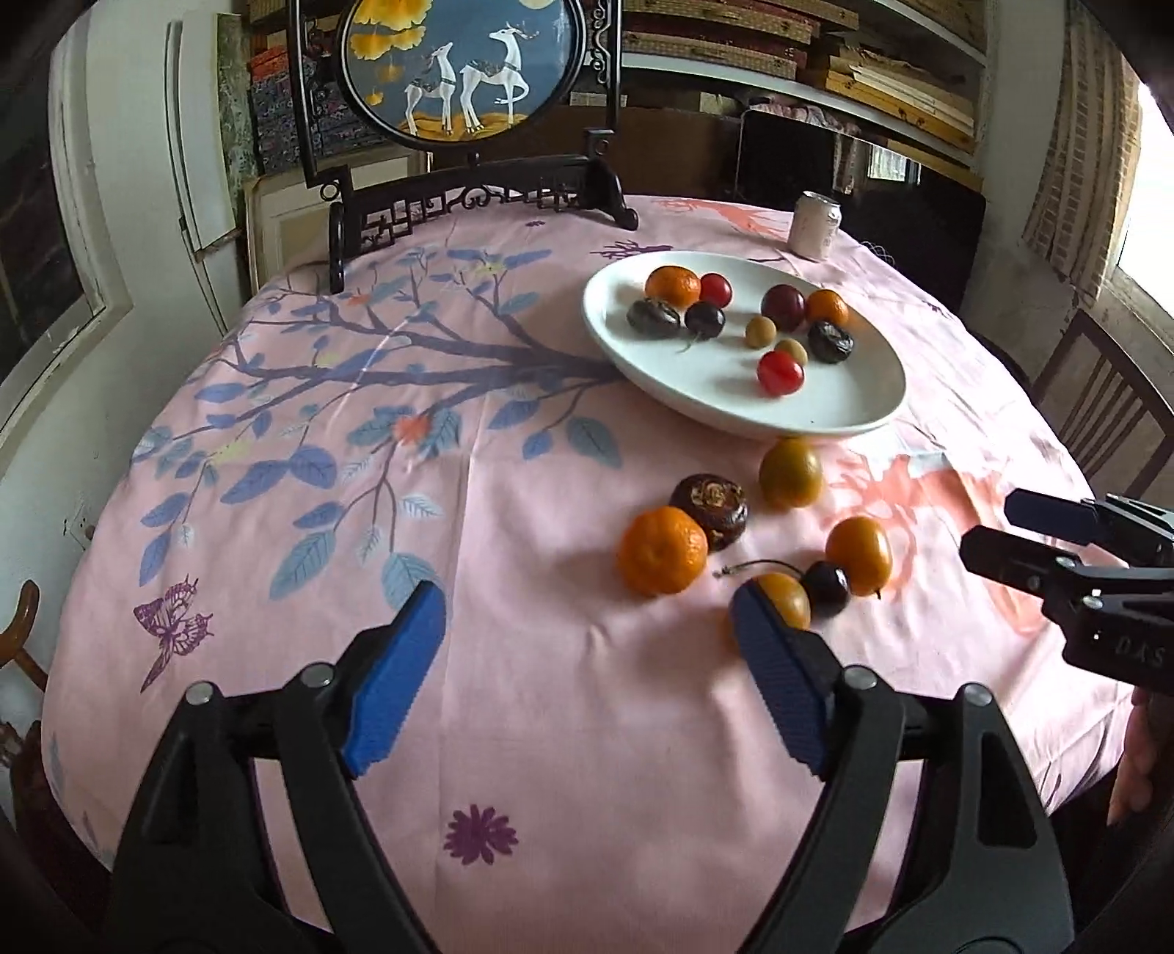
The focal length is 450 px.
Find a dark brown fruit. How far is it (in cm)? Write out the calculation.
Position in the image: (714, 509)
Opposite edges: (688, 476), (740, 537)
Size in pixels = √((740 − 688)² + (537 − 476)²) = 80 px
Actual size ≈ 4.0 cm
Depth = focal length × actual size ÷ size in pixels = 450 × 4.0 ÷ 80 = 22.5 cm
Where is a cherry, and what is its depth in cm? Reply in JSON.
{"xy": [827, 587], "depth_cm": 17.2}
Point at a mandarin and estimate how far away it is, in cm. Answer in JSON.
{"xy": [660, 551], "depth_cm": 18.2}
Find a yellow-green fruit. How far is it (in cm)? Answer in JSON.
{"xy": [791, 473], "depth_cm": 21.5}
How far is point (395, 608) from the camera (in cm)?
18.4
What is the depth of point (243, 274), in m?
1.081
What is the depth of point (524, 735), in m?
0.151
